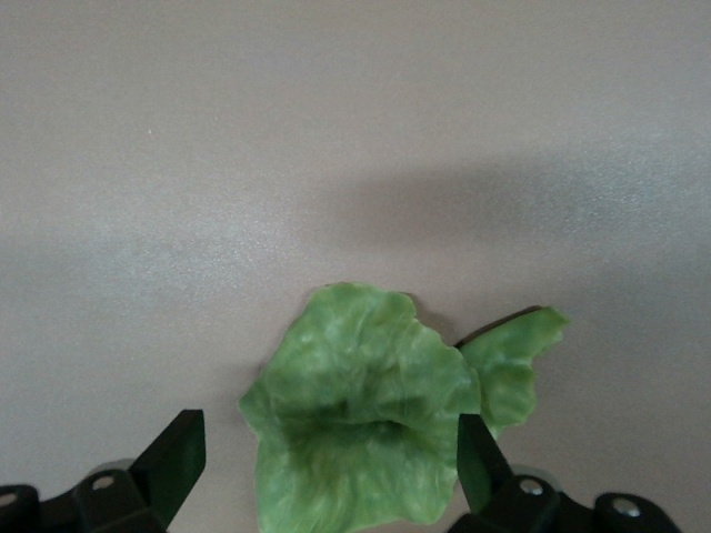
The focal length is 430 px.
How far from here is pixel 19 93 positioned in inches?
6.96

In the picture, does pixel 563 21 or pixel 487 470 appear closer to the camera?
pixel 487 470

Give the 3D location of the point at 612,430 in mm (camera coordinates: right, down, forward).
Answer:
(108, 68, 182)

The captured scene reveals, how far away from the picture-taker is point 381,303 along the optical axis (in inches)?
6.87

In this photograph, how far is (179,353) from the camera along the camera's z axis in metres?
0.19

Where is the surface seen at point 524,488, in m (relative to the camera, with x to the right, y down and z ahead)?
(0.040, 0.053, 0.104)

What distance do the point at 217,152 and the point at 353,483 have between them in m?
0.14

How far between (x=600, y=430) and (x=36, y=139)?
268mm

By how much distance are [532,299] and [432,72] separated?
0.328ft

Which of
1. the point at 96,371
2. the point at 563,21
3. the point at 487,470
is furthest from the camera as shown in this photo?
the point at 96,371

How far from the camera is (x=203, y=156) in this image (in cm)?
17.6

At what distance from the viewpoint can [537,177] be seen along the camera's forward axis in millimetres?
172

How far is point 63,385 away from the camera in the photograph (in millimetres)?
189

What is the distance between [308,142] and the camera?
17.4cm

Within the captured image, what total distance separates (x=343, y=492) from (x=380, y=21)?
187mm

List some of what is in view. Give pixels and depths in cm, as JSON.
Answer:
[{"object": "leaf", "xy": [367, 422], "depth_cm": 17.4}]

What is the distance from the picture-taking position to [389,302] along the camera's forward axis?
174 millimetres

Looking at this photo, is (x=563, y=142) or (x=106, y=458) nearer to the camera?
(x=563, y=142)
